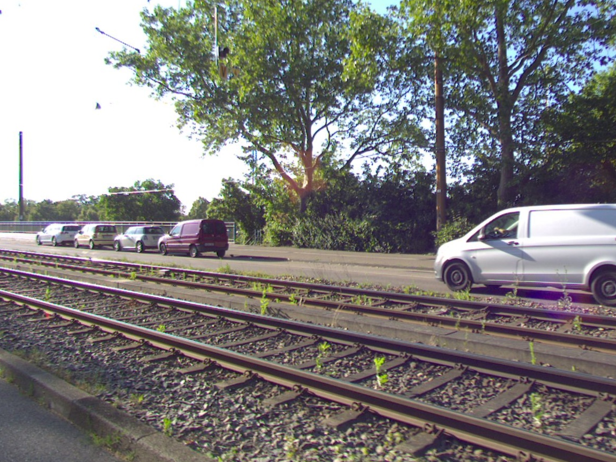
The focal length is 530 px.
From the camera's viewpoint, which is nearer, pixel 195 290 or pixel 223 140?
pixel 195 290

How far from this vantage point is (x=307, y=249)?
95.4ft

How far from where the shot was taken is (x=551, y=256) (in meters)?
10.1

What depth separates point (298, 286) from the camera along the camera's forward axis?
36.9 ft

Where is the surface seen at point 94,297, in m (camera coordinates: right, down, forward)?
(-4.04, 1.22, 10.69)

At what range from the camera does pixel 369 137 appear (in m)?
35.6

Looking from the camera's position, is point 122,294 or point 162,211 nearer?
point 122,294

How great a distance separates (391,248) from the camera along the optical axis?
2464cm

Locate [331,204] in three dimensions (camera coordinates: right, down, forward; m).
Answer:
(1.36, -1.47, 30.41)

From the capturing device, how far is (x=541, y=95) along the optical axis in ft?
73.3

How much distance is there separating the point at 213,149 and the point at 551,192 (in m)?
20.0

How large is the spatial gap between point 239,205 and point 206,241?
12.1 m

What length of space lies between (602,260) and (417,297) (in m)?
3.48

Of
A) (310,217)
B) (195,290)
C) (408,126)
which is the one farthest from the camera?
(408,126)

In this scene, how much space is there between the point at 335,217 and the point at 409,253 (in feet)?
18.3

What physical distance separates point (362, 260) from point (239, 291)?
493 inches

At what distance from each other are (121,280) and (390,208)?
1574 centimetres

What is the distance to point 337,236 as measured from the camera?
27.2m

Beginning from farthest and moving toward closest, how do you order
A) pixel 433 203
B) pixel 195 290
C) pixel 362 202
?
pixel 362 202
pixel 433 203
pixel 195 290

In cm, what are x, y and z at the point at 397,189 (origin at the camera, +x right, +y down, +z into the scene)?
(459, -206, 2681)

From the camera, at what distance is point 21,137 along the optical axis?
64135mm

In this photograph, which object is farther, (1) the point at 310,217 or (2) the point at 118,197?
(2) the point at 118,197

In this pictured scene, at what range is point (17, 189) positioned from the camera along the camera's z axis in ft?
210
